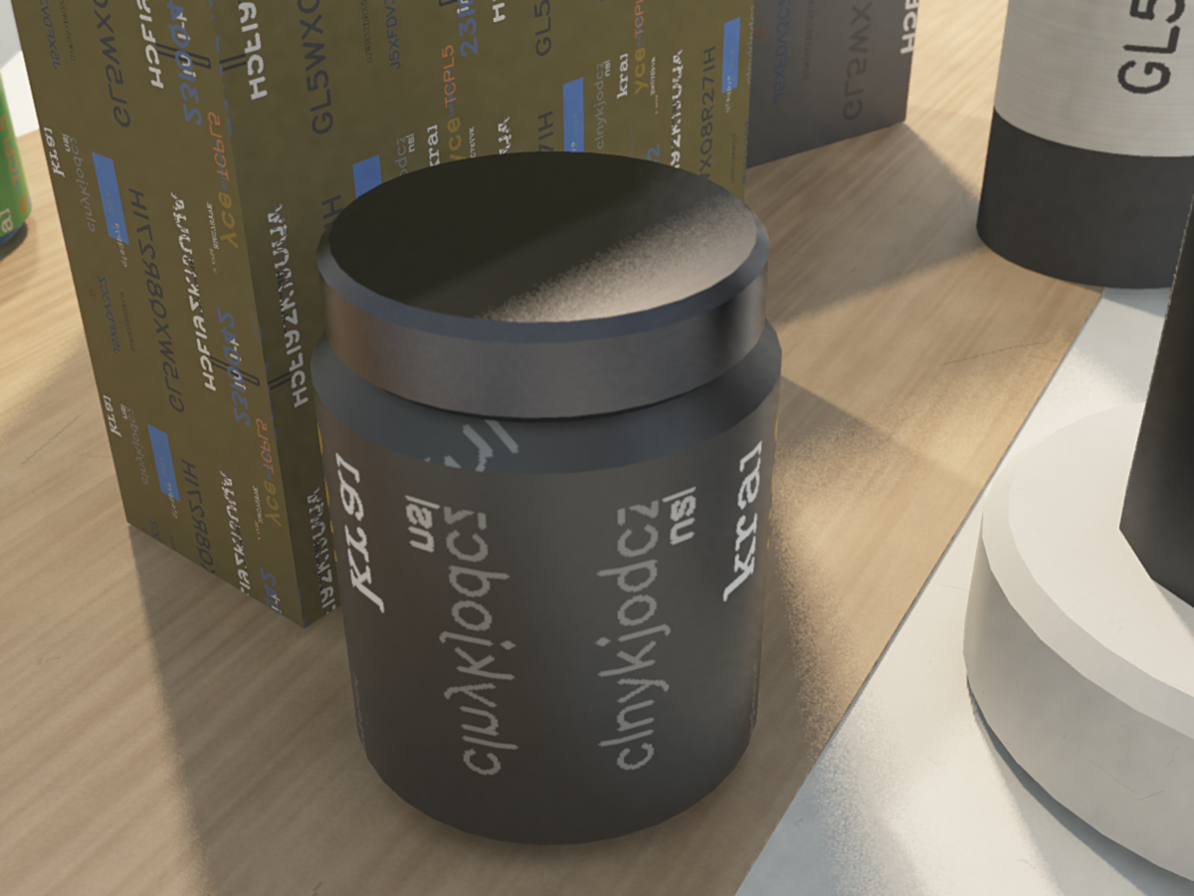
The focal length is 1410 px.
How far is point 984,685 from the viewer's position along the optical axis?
25.2 cm

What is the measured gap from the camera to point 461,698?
0.211m

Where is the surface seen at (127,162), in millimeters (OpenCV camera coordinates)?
(-82, -50, 248)

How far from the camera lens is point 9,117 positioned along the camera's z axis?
43.0 cm

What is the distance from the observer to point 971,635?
26.0cm

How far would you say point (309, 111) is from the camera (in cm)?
23.6

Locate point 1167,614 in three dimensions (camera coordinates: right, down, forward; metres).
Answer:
(0.092, 0.027, 0.228)

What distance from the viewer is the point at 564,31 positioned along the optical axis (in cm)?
28.0

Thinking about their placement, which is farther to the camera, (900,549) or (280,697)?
(900,549)

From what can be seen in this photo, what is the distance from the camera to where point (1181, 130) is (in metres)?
0.382

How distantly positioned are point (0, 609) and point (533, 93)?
0.490 feet

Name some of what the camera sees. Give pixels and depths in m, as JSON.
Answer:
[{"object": "jar", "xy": [549, 486], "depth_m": 0.188}]

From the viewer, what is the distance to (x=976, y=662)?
25.5cm

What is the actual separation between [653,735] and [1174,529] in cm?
9.1

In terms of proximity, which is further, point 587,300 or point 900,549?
point 900,549

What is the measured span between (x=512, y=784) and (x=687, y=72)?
172mm

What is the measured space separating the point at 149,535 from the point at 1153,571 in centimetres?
20.2

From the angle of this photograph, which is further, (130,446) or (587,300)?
(130,446)
